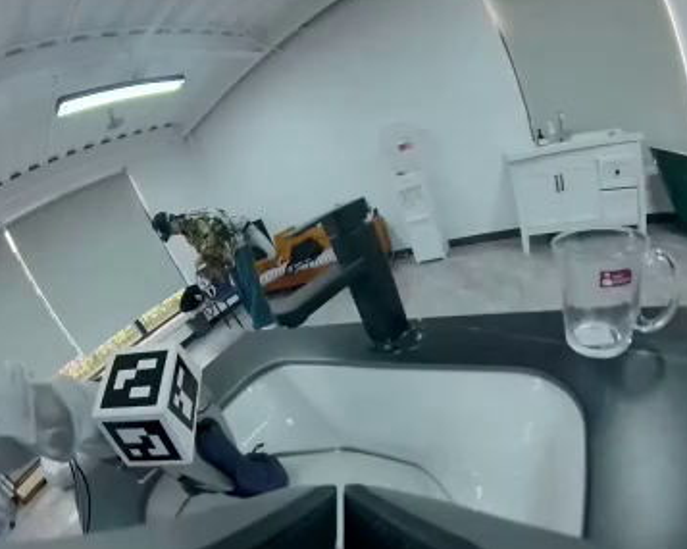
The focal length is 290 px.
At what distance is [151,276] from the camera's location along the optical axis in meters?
3.566

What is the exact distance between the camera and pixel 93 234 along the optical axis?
3054 millimetres

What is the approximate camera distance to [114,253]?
324.0cm

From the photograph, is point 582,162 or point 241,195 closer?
point 582,162

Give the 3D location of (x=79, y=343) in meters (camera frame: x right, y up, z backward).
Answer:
(-3.266, -0.681, -2.779)

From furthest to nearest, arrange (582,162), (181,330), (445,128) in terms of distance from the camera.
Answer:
(181,330), (445,128), (582,162)

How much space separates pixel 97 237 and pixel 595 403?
4447 mm

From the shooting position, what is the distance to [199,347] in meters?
3.261

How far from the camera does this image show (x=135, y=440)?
0.582ft

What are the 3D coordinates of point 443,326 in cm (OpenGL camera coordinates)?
(13.0, -6.4, -36.2)

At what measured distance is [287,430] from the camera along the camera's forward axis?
41.7cm

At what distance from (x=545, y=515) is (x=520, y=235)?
2860 millimetres

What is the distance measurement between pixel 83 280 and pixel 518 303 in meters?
4.454

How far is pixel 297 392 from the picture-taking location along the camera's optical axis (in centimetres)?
43.8

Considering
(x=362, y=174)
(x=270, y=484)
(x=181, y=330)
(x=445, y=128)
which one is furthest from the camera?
(x=181, y=330)

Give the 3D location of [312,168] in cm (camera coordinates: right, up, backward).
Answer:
(-34.2, 121.1, -332.3)

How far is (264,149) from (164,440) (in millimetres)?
3799

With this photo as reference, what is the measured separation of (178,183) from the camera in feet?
12.812

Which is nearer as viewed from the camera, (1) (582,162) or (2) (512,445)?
(2) (512,445)

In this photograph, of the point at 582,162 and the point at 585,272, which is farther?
the point at 582,162

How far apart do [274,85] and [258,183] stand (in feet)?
3.965

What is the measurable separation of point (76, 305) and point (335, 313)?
3.209 meters

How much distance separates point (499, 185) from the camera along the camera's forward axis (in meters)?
2.482
